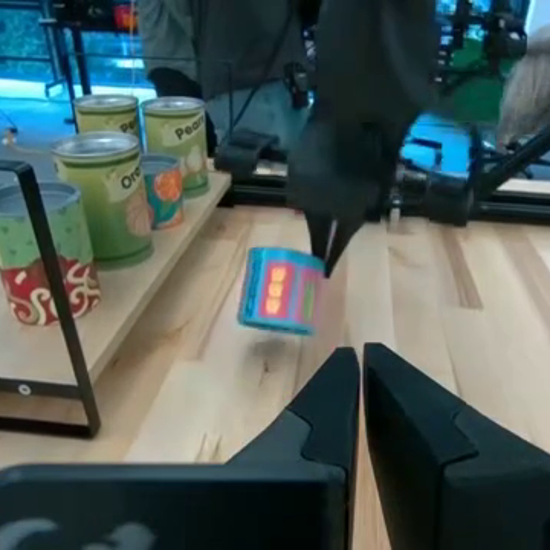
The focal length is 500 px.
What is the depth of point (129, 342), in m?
0.407
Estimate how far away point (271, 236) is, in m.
0.590
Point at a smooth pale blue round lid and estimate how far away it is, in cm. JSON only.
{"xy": [3, 200], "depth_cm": 32.2}
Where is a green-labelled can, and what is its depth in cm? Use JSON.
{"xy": [109, 113], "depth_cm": 48.6}
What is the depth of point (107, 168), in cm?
37.6
